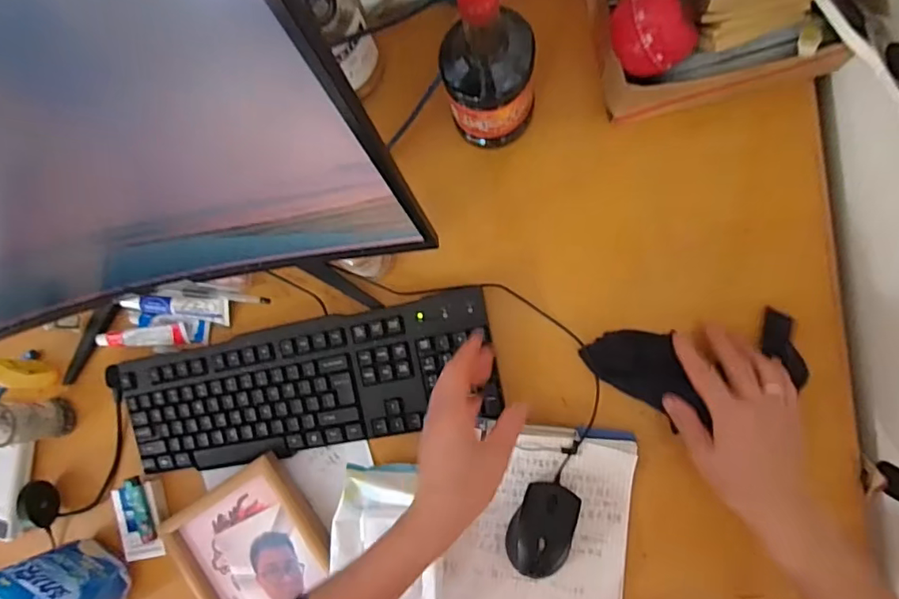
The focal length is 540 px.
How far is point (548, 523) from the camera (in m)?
0.54
